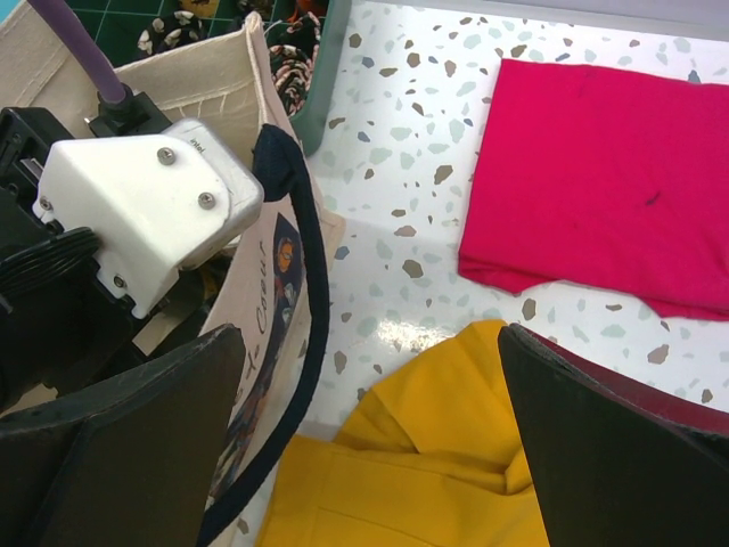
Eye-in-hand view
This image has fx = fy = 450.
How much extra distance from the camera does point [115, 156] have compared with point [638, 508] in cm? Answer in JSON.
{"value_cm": 7.1}
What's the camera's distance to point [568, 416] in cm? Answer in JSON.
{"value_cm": 9.8}
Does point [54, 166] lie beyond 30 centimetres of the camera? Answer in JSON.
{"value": false}
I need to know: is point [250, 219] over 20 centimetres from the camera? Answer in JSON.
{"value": false}
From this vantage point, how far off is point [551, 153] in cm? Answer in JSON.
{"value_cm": 42.7}
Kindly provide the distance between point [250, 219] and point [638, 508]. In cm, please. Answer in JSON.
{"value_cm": 14.6}
